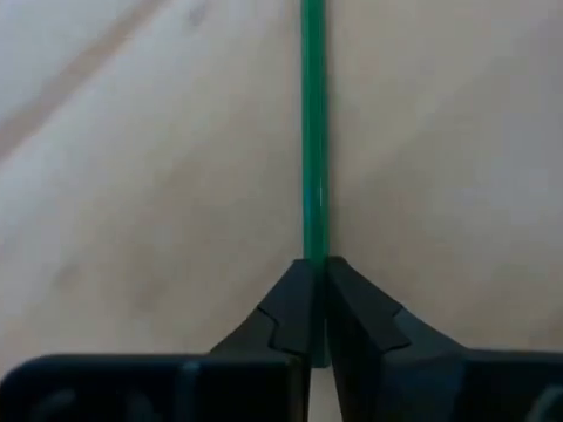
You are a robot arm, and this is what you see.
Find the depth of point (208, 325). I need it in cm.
Maybe 11.3 cm.
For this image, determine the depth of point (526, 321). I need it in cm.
About 9.9 cm.
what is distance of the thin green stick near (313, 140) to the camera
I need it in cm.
Estimated at 10.9 cm.
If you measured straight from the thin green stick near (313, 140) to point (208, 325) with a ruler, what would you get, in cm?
Close to 6.3 cm.
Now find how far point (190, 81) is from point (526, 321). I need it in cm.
I get 11.8 cm.
